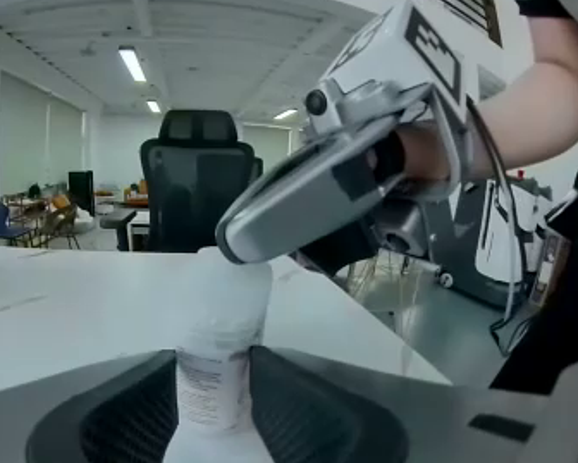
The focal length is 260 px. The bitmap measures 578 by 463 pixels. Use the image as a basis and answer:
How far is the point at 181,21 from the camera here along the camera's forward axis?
7.028ft

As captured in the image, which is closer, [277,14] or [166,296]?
[166,296]

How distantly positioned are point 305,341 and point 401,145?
0.162 metres

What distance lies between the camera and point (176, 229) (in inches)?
40.22

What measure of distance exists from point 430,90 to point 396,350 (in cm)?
19.2

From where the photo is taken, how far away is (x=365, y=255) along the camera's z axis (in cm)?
20.0

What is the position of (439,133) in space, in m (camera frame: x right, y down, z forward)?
(0.083, -0.051, 0.134)

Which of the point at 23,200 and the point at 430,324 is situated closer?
the point at 430,324

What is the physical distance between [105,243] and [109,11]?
112.68 inches

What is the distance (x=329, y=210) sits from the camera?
120 millimetres

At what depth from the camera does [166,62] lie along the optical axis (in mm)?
3070

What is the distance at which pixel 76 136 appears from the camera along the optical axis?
3.720m

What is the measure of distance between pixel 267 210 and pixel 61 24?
3600mm

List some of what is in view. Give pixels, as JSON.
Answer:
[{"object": "cotton swab container", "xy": [222, 336]}]

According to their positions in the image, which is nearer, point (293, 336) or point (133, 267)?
point (293, 336)

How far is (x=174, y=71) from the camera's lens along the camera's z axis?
3384 millimetres

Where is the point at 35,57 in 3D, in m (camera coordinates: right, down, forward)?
(-3.270, -2.484, 2.002)

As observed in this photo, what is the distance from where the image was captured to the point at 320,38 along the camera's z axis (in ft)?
8.351
